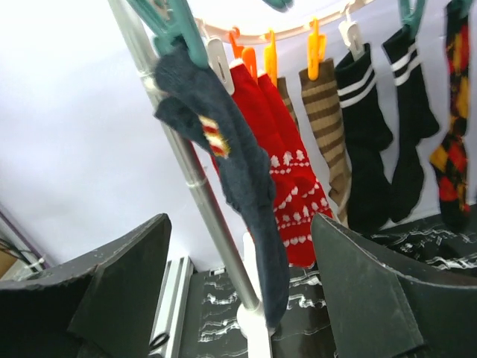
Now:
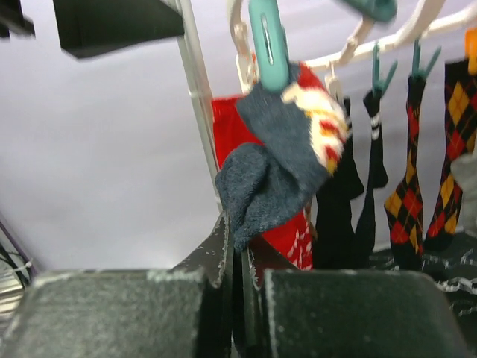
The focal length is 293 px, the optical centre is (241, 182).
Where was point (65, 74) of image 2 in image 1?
[43, 71]
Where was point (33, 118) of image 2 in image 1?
[21, 118]
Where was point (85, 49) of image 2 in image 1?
moved
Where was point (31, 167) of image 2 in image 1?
[29, 167]
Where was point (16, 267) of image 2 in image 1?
[30, 263]
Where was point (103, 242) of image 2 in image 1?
[108, 235]
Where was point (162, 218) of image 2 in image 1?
[161, 207]
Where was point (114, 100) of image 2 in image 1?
[95, 92]
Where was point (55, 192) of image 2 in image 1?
[55, 190]
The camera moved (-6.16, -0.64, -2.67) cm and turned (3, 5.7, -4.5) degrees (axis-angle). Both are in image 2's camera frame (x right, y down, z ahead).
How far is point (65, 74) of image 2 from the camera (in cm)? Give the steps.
In image 1: (43, 71)
Lens distortion: small
Corrected for the turn = (43, 71) rotated by (-3, -5.7, 4.5) degrees = (12, 64)
Shift in x = 12 - 65 = -53 px
Pixels from centre = 12 - 241 = -229 px
Depth = (focal length · move right - pixels from centre · move ahead) / shift = (293 · (-6.16) - (-229) · (-2.67)) / (-53) = (-1804.88 - 611.43) / (-53) = -2416.31 / (-53) = 45.6 cm
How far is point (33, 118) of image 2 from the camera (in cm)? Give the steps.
In image 1: (21, 118)
Lens distortion: small
Corrected for the turn = (21, 118) rotated by (-3, -5.7, 4.5) degrees = (-19, 110)
Shift in x = -19 - 33 = -52 px
Pixels from centre = -19 - 241 = -260 px
Depth = (focal length · move right - pixels from centre · move ahead) / shift = (293 · (-6.16) - (-260) · (-2.67)) / (-52) = (-1804.88 - 694.2) / (-52) = -2499.08 / (-52) = 48.1 cm
